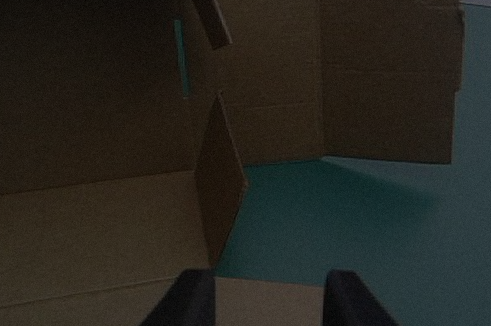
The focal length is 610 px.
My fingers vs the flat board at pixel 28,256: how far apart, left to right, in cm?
Left: 16.2 cm
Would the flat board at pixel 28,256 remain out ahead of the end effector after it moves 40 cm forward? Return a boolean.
False
